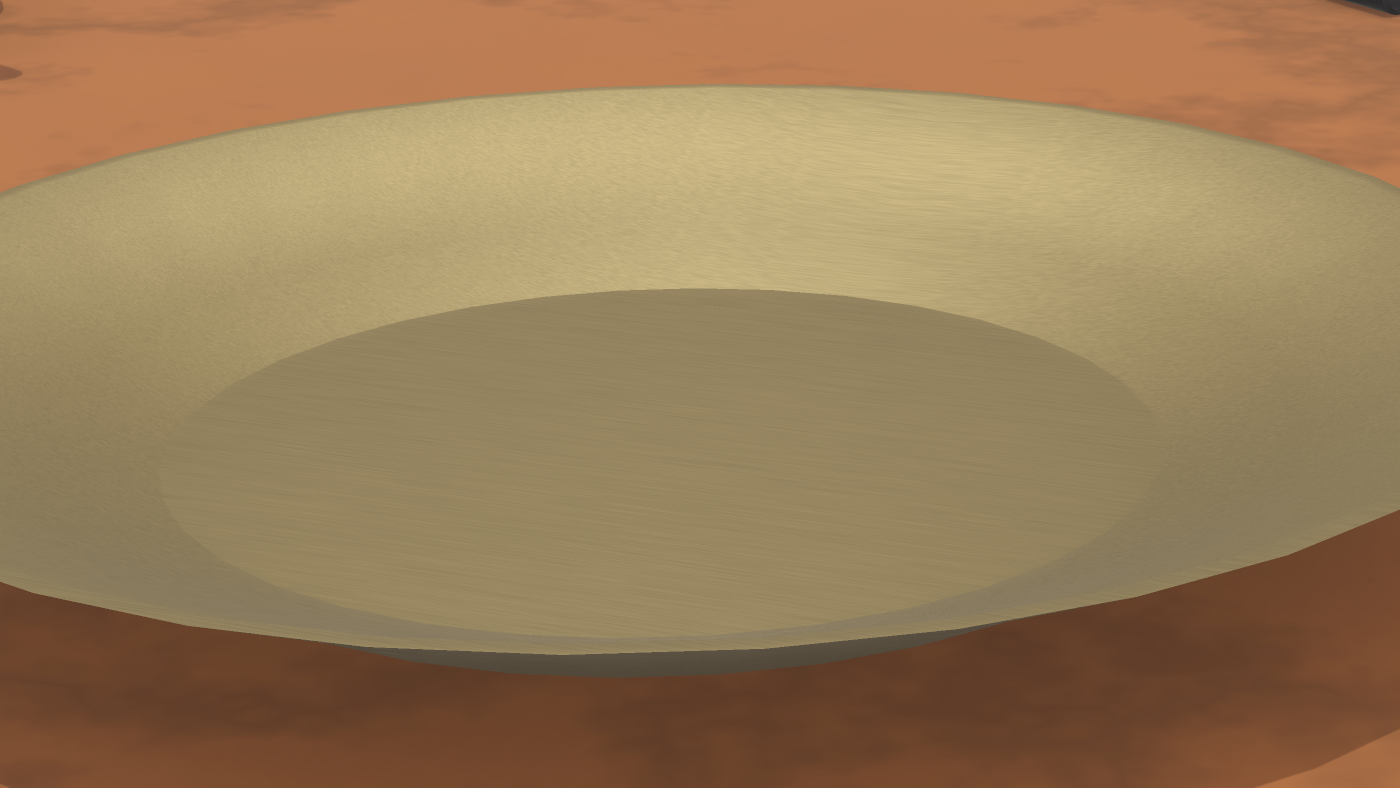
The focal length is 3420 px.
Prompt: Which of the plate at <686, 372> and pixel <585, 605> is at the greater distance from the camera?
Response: My answer is the plate at <686, 372>.

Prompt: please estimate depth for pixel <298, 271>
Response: Estimated at 0.551 meters.

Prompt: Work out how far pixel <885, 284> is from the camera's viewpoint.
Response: Approximately 0.552 meters.

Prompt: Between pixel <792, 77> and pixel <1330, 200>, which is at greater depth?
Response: Pixel <792, 77> lies farther out.

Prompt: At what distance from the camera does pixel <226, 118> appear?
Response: Approximately 0.684 meters.

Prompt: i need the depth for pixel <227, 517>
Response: Depth: 0.465 meters.

